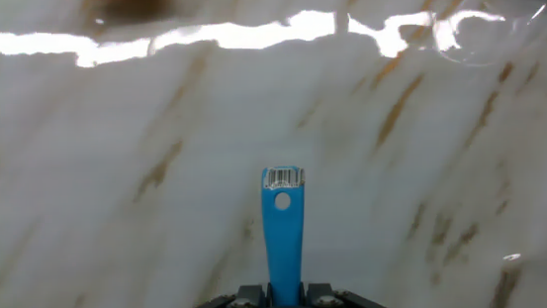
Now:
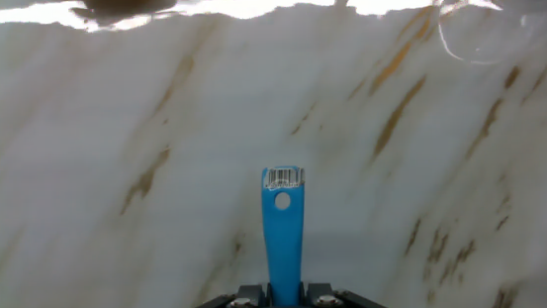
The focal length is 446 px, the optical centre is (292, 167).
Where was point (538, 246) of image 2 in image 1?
[538, 229]
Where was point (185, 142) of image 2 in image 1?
[200, 138]
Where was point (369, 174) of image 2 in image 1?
[372, 165]
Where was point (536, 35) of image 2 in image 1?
[526, 33]
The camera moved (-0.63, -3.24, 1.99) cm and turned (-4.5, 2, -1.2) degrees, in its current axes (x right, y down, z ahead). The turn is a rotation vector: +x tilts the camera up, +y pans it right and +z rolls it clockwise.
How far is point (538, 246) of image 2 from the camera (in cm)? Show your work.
In image 1: (538, 229)
Lens distortion: small
With the camera's turn undone = (538, 229) rotated by (4.5, -2, 1.2) degrees = (515, 198)
Parallax in y = 198 - 246 = -48 px
Pixels from centre = 198 - 167 = 31 px
Depth = (focal length × move down - pixels from centre × move ahead) / parallax = (446 × (-3.24) - 31 × 1.99) / (-48) = (-1445.04 - 61.69) / (-48) = -1506.73 / (-48) = 31.4 cm
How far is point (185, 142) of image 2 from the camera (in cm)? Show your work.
In image 1: (200, 138)
Lens distortion: small
With the camera's turn undone = (200, 138) rotated by (4.5, -2, 1.2) degrees = (184, 100)
Parallax in y = 100 - 142 = -42 px
Pixels from centre = 100 - 167 = -67 px
Depth = (focal length × move down - pixels from centre × move ahead) / parallax = (446 × (-3.24) - (-67) × 1.99) / (-42) = (-1445.04 - (-133.33)) / (-42) = -1311.71 / (-42) = 31.2 cm
